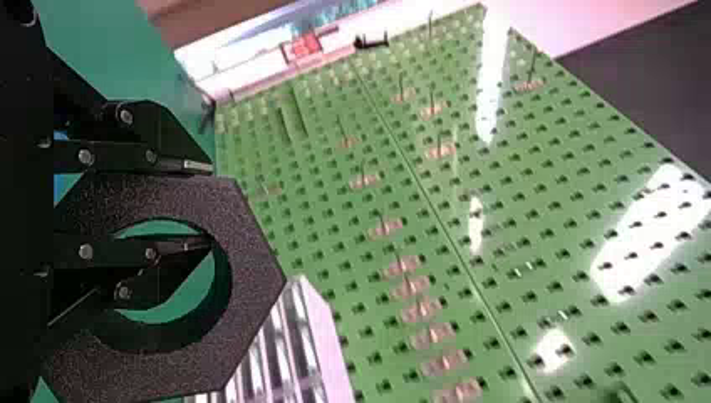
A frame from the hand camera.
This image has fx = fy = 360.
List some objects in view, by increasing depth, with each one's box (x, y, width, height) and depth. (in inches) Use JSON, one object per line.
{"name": "green perforated board", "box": [216, 7, 495, 396], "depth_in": 30.9}
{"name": "small black object", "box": [354, 32, 35, 18], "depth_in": 42.0}
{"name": "red object", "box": [282, 32, 40, 32], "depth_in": 61.3}

